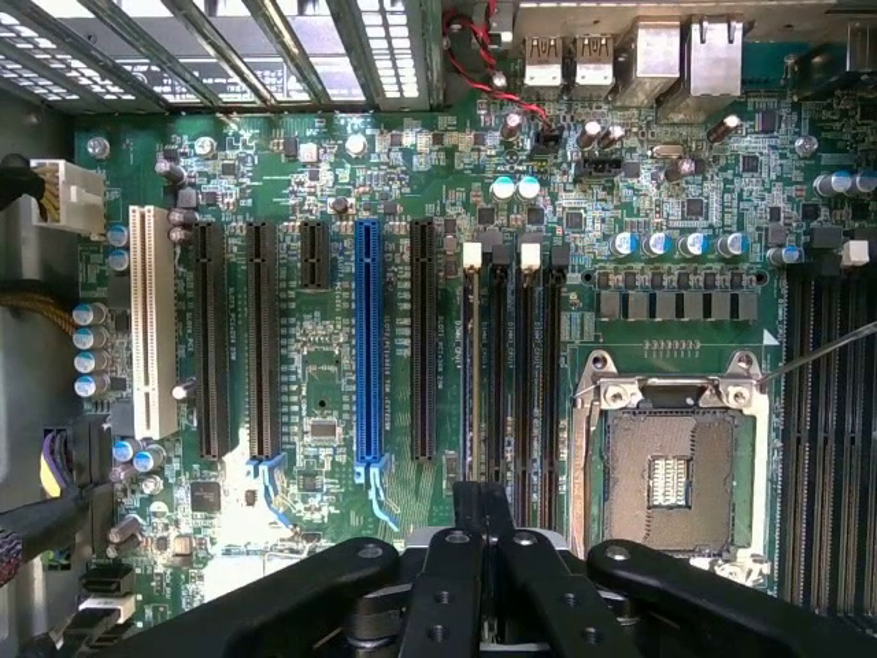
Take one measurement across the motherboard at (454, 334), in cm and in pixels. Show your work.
Physical size ≈ 26.6 cm
Edges: (102, 354), (785, 316)
Size in the image = √((785 - 102)² + (354 - 316)²) = 684 px
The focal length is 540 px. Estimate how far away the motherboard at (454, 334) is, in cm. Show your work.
Depth = focal length · physical size / size in the image = 540 · 26.6 / 684 = 21.0 cm
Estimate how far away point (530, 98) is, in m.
0.198
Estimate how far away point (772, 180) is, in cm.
20.3
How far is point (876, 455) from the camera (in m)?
0.206
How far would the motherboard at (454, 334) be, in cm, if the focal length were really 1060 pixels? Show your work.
Depth = focal length · physical size / size in the image = 1060 · 26.6 / 684 = 41.2 cm
